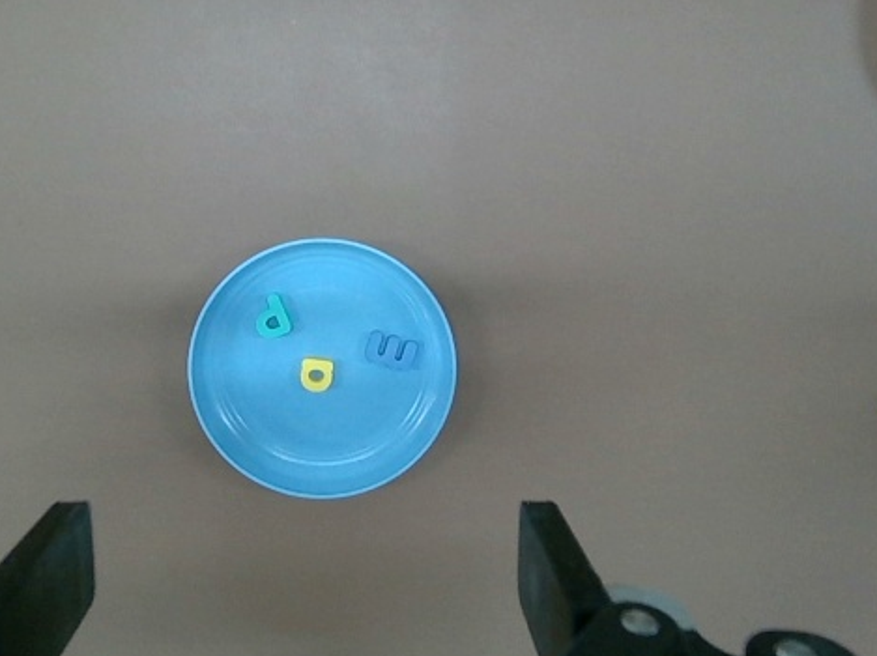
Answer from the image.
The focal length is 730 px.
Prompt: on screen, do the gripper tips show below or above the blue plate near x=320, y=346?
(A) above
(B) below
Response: B

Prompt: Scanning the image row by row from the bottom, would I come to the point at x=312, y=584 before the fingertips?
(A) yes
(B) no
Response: A

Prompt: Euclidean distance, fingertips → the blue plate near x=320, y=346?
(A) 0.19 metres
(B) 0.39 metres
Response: B

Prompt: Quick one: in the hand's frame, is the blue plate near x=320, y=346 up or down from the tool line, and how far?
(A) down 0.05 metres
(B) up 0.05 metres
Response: A

